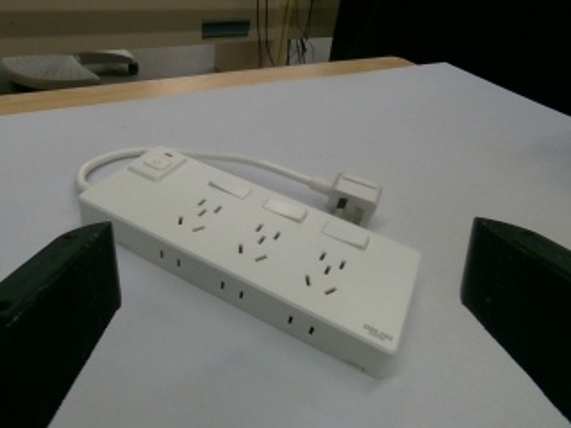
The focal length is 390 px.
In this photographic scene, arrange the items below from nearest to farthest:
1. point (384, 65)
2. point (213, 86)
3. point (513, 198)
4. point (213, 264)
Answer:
point (213, 264), point (513, 198), point (213, 86), point (384, 65)

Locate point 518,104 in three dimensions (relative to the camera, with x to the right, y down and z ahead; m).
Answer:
(0.333, -0.158, 0.587)

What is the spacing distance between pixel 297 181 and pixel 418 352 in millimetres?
150

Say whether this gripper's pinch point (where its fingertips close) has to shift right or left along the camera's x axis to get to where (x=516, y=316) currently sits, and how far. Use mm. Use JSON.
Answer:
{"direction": "right", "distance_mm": 49}

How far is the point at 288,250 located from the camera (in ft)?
0.782

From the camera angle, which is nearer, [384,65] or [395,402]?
[395,402]

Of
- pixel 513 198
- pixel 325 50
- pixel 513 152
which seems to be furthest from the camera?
pixel 325 50

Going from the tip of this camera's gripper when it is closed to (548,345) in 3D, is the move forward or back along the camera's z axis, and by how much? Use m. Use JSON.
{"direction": "back", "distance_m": 0.036}

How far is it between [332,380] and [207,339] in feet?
0.227

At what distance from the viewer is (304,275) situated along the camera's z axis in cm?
22.5

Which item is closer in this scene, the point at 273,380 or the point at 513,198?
the point at 273,380

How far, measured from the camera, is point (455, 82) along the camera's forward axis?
62.4 centimetres

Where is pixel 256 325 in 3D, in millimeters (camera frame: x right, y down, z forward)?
(-17, 64, 221)

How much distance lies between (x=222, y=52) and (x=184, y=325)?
6.782 ft

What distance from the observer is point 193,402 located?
18.1 cm

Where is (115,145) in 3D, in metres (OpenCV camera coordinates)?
(-0.154, -0.062, 0.336)

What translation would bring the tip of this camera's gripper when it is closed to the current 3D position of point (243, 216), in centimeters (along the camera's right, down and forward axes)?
(-2.7, -0.6, 14.2)

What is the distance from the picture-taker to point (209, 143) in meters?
0.367

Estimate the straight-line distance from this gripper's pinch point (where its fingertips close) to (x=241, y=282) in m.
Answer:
0.110

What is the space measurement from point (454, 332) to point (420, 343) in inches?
1.03

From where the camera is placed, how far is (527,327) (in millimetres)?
82

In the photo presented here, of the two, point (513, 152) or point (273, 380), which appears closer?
point (273, 380)

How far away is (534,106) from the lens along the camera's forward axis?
59.2 centimetres

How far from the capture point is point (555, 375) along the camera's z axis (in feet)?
0.252

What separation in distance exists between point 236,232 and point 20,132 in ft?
0.787

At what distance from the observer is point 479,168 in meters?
0.416

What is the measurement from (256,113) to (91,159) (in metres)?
0.192
